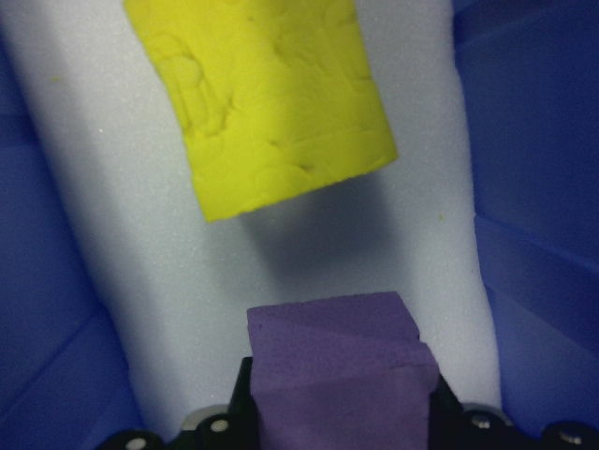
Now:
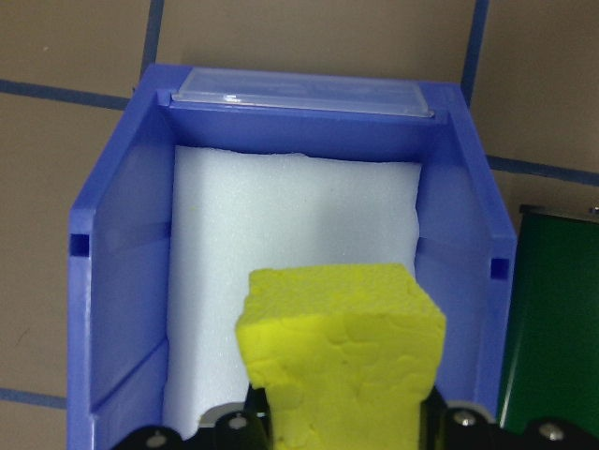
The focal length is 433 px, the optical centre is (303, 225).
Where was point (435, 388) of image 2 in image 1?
on the gripper
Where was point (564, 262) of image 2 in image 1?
out of view
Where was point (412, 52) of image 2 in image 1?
out of view
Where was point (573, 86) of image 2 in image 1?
out of view
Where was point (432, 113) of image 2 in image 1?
out of view
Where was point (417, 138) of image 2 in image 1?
out of view
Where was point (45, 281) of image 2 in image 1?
out of view
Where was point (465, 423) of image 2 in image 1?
on the gripper
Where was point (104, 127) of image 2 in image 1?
out of view
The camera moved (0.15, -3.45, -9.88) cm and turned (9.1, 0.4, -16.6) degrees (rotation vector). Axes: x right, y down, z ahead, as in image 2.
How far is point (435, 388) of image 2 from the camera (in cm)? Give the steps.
Same point in image 1: it moves with the camera, so can't triangulate
Depth by eye ≈ 12.7 cm
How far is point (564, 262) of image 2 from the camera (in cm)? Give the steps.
Same point in image 1: out of view, so can't triangulate
Depth by eye ≈ 26.7 cm
